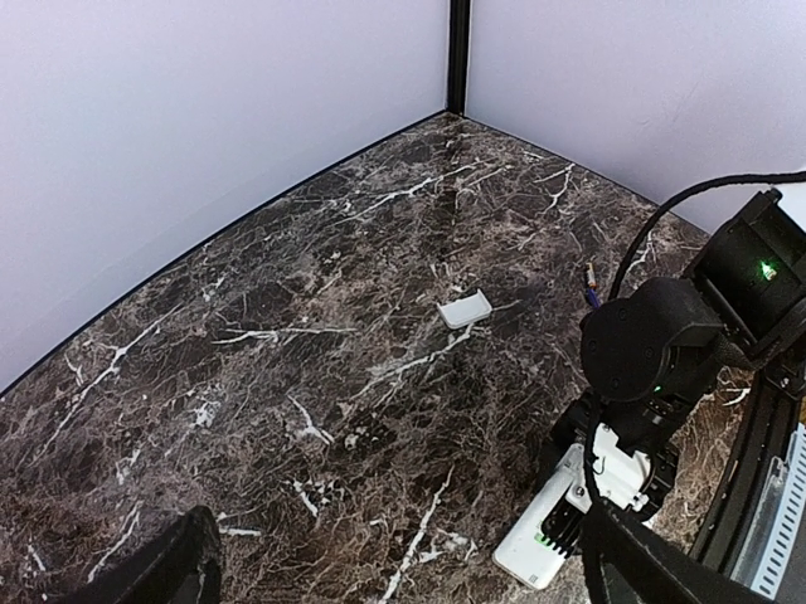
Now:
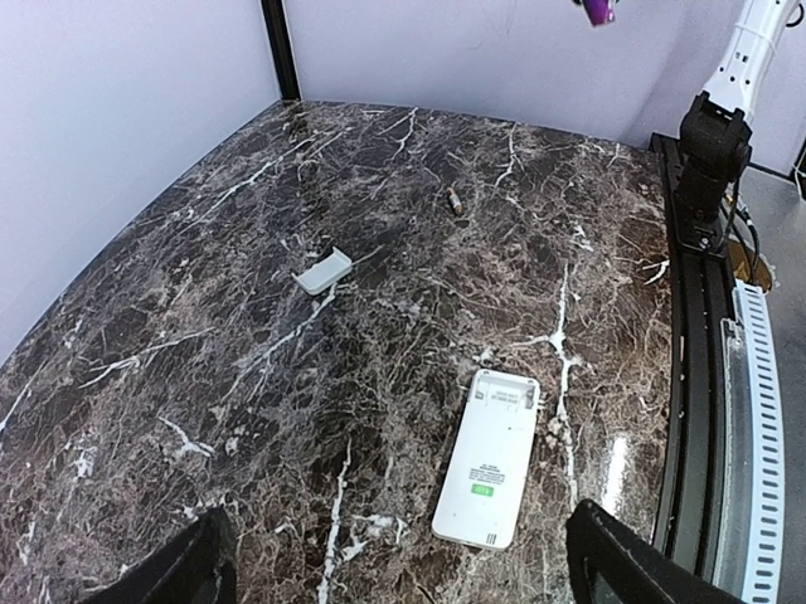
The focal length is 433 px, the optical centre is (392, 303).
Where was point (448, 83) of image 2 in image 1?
[607, 147]
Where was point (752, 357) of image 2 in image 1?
[785, 498]
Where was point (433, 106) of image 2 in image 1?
[588, 164]
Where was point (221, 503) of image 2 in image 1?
[328, 487]
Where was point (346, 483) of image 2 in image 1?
[440, 501]
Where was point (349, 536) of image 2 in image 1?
[429, 544]
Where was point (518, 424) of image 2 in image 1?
hidden
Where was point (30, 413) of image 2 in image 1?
[156, 349]
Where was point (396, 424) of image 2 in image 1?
[493, 465]
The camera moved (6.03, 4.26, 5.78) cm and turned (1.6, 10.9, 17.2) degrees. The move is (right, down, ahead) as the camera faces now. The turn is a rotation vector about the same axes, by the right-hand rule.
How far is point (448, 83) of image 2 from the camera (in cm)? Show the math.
Same point in image 1: (607, 147)
Lens distortion: too large to triangulate
Depth ≈ 71.9 cm
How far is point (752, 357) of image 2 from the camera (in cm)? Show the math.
Same point in image 1: (785, 498)
Lens distortion: too large to triangulate
Depth ≈ 31.6 cm
